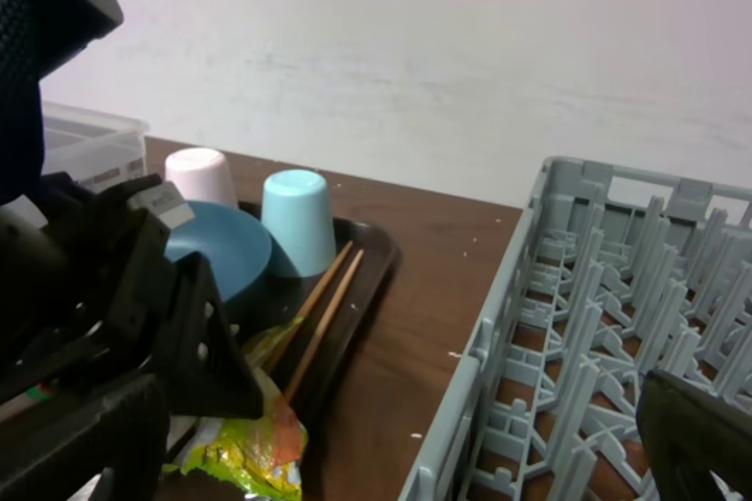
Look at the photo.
Ignore everything else; how wide is the light blue cup at column 298, row 218, in cm?
=> 6.0
What is the distance between the white cup at column 197, row 167 and the light blue cup at column 298, row 218, measured point to point, in cm?
=> 12.0
For this image, determine the depth of the light blue cup at column 298, row 218. I need it in cm.
=> 40.7
What size is the light blue cup at column 298, row 218 along its longest edge, in cm?
=> 10.0
